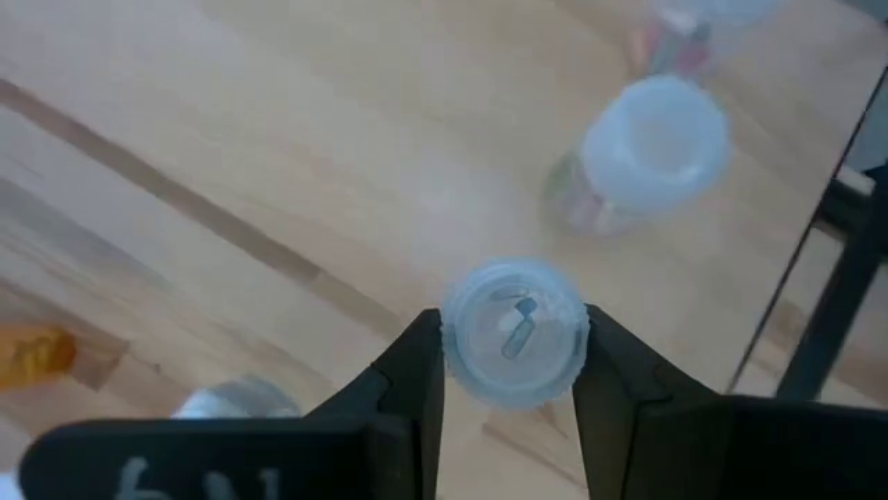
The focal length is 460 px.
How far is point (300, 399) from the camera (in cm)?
30.3
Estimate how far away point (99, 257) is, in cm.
31.4
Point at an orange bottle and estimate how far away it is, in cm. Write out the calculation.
Pixel: (38, 349)
Edge pixels: (38, 327), (38, 382)
Size in the image = 382 - 327 = 55 px
Physical size: about 3.6 cm
Distance from the camera = focal length * physical size / size in the image = 460 * 3.6 / 55 = 30.1 cm
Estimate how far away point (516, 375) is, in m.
0.087
